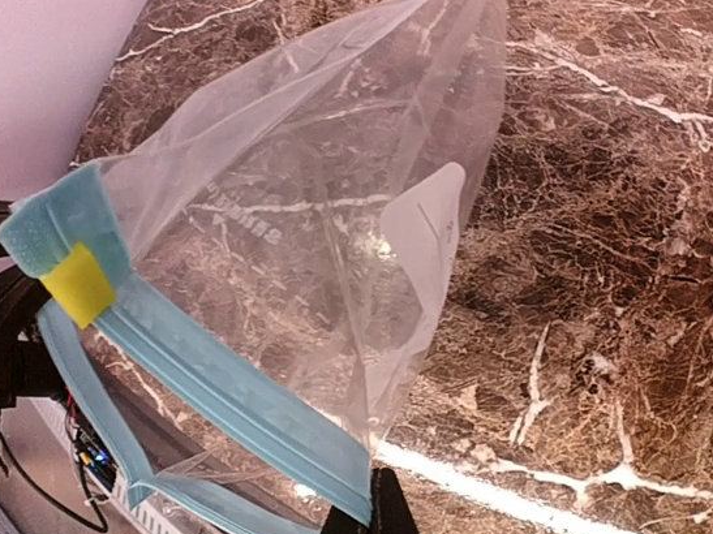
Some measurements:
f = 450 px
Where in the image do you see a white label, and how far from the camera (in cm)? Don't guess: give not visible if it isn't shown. (422, 227), 27 cm
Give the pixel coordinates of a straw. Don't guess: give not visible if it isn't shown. not visible
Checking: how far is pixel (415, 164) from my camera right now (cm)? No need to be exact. Approximately 28 cm
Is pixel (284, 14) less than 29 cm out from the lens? No
